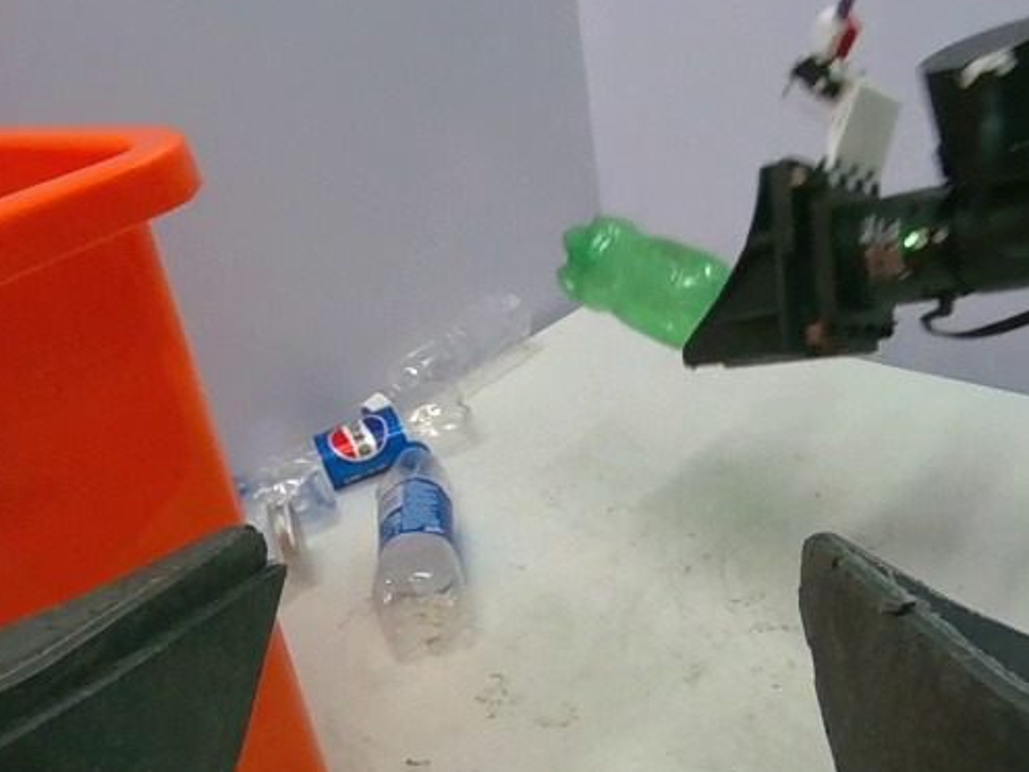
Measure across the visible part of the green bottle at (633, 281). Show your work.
Physical span ~ 5.5 cm
Edges: (617, 317), (655, 236)
Span in the image = sqrt((655 - 617)**2 + (317 - 236)**2) = 89 px
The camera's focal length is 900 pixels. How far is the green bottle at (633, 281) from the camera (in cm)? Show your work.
Distance = focal length * physical span / span in the image = 900 * 5.5 / 89 = 55.6 cm
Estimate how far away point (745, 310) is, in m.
0.485
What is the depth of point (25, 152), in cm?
35.4
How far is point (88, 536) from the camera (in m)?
0.308
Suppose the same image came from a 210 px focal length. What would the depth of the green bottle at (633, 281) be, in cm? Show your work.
Distance = focal length * physical span / span in the image = 210 * 5.5 / 89 = 13.0 cm
